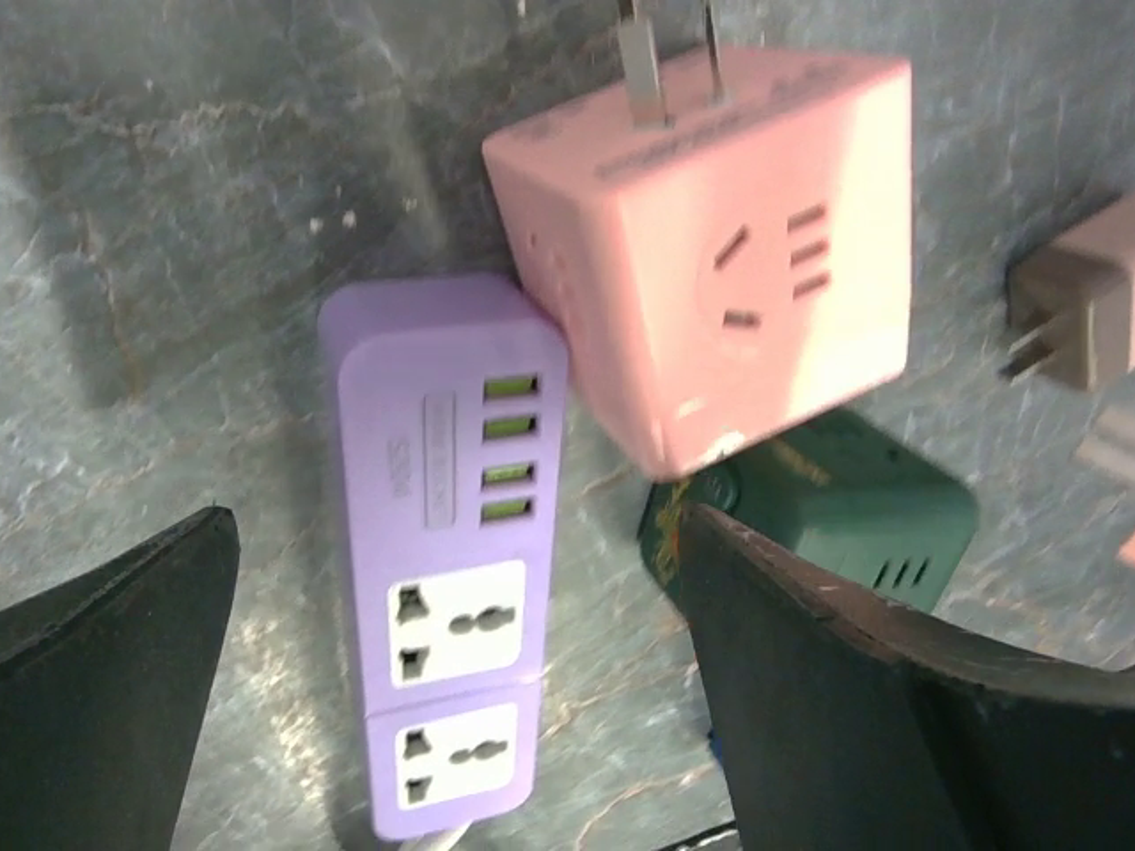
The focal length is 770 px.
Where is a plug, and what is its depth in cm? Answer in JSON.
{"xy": [1107, 288], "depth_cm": 20.4}
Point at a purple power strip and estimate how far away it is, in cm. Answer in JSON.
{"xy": [444, 350], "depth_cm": 15.2}
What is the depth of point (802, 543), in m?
0.173
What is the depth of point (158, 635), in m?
0.110
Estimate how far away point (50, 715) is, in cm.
8.1
